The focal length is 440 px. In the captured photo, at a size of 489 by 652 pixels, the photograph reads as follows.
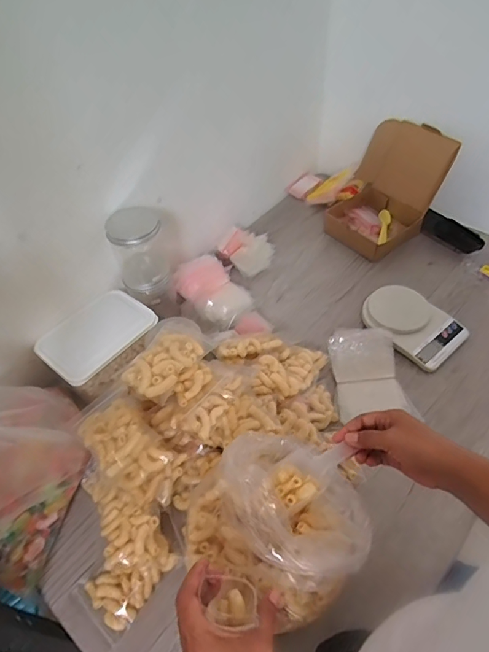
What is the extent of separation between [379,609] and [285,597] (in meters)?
0.19

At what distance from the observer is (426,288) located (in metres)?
0.93

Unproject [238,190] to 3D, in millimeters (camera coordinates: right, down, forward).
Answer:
(-15, -312, 1012)

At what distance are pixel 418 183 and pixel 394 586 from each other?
85.0cm

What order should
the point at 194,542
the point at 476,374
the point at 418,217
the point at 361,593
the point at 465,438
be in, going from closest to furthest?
the point at 194,542 → the point at 361,593 → the point at 465,438 → the point at 476,374 → the point at 418,217

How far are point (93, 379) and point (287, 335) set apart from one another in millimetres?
362

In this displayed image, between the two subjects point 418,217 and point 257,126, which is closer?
point 418,217

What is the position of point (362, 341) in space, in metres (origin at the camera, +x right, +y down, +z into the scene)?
(0.213, 0.027, 0.797)

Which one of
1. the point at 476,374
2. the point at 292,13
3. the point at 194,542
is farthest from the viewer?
the point at 292,13

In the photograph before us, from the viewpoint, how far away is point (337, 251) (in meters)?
1.03

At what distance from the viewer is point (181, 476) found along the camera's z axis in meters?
0.64

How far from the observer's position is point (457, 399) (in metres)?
0.74

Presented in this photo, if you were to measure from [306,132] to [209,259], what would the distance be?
0.47 m

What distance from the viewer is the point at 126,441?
575 millimetres

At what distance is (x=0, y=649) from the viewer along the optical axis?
516mm

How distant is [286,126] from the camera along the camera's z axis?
1.12 meters

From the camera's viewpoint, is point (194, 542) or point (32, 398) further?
point (32, 398)

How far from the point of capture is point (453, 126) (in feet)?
2.94

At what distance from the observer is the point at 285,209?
43.65 inches

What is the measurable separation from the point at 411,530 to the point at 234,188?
29.75 inches

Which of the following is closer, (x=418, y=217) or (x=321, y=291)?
(x=321, y=291)

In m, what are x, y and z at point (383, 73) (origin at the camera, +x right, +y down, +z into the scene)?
(0.279, -0.505, 0.884)

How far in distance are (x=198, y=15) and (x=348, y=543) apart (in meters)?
1.09
